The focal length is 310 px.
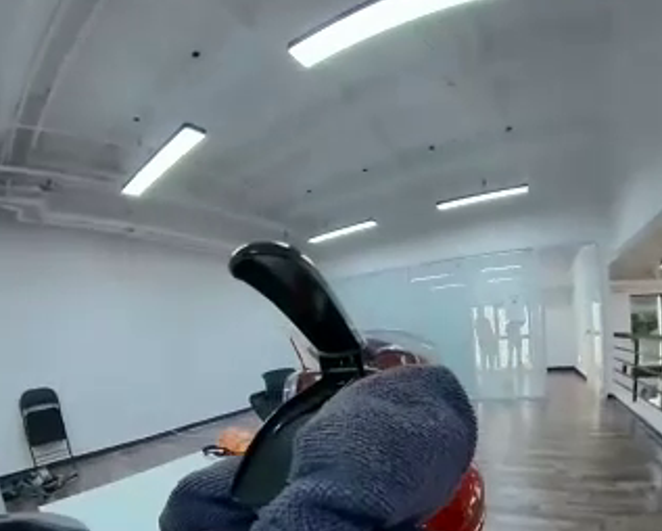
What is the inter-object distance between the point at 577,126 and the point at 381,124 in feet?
8.35

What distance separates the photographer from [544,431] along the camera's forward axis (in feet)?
8.62

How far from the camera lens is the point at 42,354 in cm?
265.8

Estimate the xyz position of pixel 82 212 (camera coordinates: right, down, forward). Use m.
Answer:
(-2.852, -0.799, 3.246)

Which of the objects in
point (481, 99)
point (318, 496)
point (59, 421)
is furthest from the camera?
point (481, 99)

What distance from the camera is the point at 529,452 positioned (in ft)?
7.27

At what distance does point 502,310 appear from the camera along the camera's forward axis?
4652 millimetres

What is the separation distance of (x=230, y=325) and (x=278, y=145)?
271.4cm

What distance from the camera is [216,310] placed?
184.58 inches

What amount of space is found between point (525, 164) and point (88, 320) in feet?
20.07

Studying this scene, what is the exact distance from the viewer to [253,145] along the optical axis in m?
4.05

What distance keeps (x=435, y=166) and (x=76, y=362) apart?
5480 millimetres

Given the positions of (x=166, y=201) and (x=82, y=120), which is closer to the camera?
(x=82, y=120)

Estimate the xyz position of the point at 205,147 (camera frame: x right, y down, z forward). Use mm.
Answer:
(-1507, -1515, 3868)

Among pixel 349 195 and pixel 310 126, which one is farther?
pixel 349 195

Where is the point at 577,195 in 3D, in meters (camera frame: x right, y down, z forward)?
(3.581, -1.246, 4.188)

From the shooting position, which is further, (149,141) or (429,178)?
(429,178)

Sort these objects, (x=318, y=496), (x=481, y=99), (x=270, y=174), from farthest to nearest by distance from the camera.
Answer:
(x=270, y=174)
(x=481, y=99)
(x=318, y=496)

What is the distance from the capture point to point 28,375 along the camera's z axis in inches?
97.00

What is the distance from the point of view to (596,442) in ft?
6.92

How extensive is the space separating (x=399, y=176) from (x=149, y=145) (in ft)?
11.57

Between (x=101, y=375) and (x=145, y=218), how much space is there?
6.802ft

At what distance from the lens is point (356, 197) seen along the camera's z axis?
5.68 m
